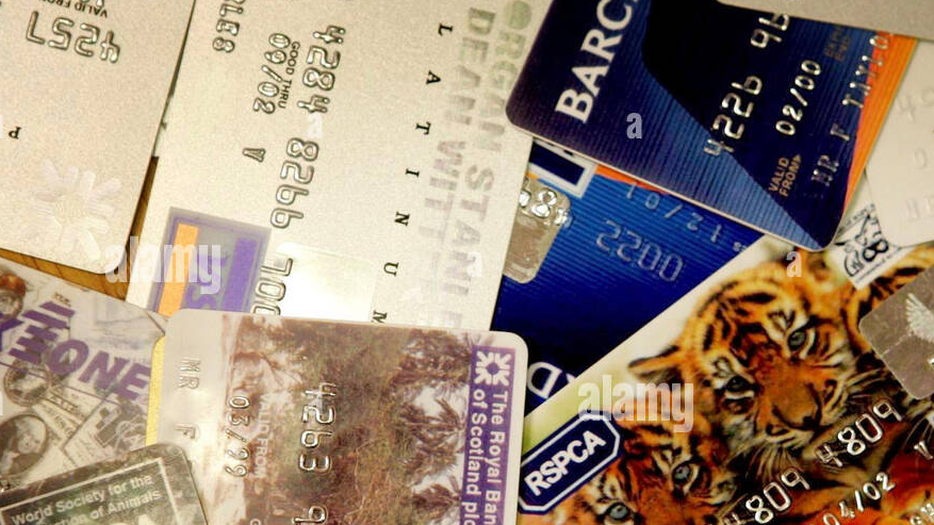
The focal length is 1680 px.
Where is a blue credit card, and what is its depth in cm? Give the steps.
Position in the image: (608, 269)
Endpoints: (525, 394), (683, 199)
Apparent span = sqrt((683 - 525)**2 + (394 - 199)**2) = 251 px
Physical span ~ 3.9 cm
Distance from the camera = focal length * physical span / apparent span = 1680 * 3.9 / 251 = 26.1 cm
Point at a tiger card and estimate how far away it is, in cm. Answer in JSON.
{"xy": [801, 452], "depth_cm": 25.9}
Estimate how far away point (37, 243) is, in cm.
26.0
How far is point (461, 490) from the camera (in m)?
0.258
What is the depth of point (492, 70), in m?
0.260
